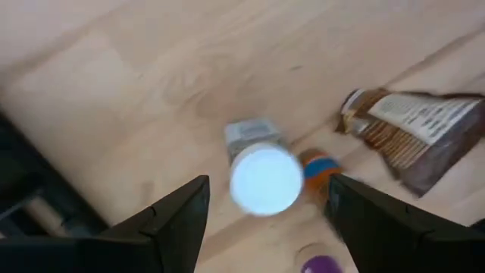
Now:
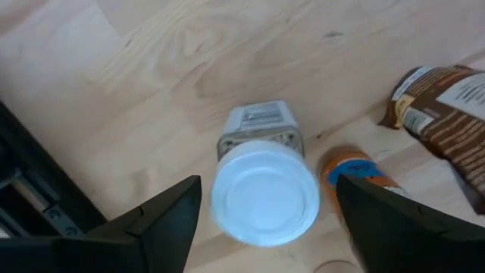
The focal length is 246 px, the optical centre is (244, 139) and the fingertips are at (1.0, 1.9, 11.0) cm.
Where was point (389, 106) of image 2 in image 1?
[340, 118]
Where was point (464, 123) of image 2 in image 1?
[383, 127]
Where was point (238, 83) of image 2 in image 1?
[229, 106]
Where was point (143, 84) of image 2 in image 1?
[150, 110]
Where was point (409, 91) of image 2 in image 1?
[352, 107]
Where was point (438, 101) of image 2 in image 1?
[368, 113]
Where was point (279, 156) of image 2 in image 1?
[275, 153]
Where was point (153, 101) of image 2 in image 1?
[159, 123]
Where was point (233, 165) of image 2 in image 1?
[246, 161]
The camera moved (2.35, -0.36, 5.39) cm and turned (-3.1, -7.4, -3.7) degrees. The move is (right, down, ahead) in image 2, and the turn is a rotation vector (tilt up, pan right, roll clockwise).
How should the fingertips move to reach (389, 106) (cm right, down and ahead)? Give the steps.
Match in image 1: (340, 118)
Lens distortion: small
Corrected for the turn = (340, 118) rotated by (3.1, 7.4, 3.7) degrees = (381, 111)
Disparity in x = 381 − 389 = -8 px, too small to triangulate
Estimated depth ≈ 18.7 cm
Right of the camera ≈ 11.2 cm
Down from the camera ≈ -2.5 cm
Offset = (right, down, depth) − fingertips = (11.2, -2.5, 18.7) − (1.0, 1.9, 11.0) = (10.2, -4.4, 7.7) cm
Between the fingers? no
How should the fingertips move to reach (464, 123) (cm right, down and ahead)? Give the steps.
Match in image 1: (383, 127)
Lens distortion: small
Corrected for the turn = (383, 127) rotated by (3.1, 7.4, 3.7) degrees = (430, 123)
Disparity in x = 430 − 464 = -34 px
Pixels from centre = 430 − 244 = 186 px
Depth = (focal length × move right − pixels from centre × move ahead) / disparity = (246 × 2.35 − 186 × 5.39) / (-34) = (578.1 − 1002.54) / (-34) = -424.44 / (-34) = 12.5 cm
Right of the camera ≈ 11.4 cm
Down from the camera ≈ -0.8 cm
Offset = (right, down, depth) − fingertips = (11.4, -0.8, 12.5) − (1.0, 1.9, 11.0) = (10.4, -2.7, 1.5) cm
Between the fingers? no
